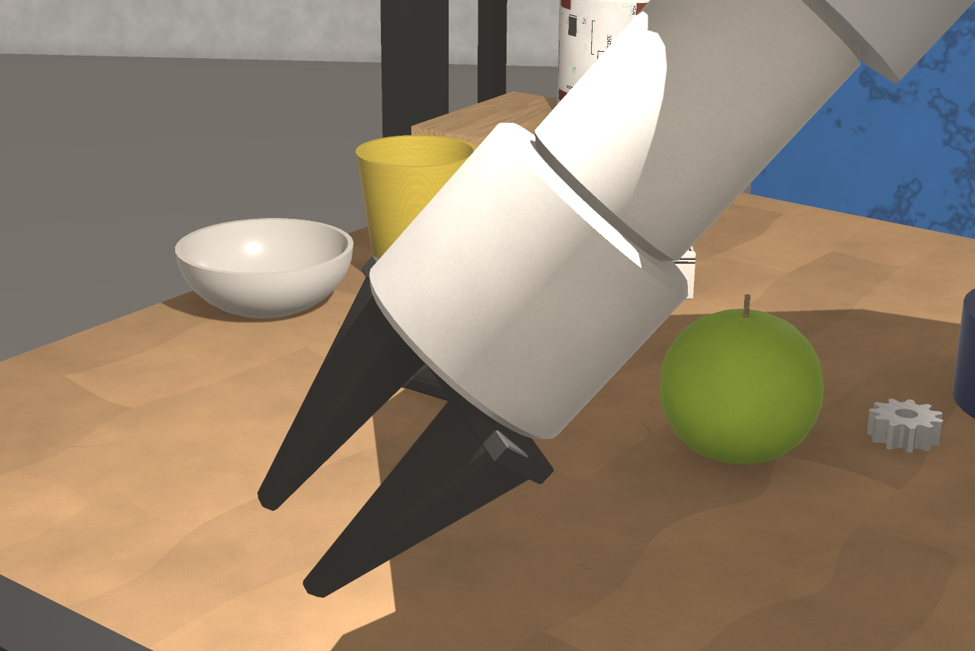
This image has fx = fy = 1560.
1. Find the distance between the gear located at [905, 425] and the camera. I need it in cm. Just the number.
72
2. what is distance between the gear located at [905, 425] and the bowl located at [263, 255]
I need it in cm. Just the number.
39
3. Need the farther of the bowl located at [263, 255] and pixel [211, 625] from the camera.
bowl located at [263, 255]
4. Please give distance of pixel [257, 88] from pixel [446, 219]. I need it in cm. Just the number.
379
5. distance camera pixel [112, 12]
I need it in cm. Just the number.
443
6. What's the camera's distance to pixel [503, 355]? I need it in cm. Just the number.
40
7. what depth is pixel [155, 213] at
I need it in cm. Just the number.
309
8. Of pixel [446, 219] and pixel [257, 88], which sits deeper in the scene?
pixel [257, 88]
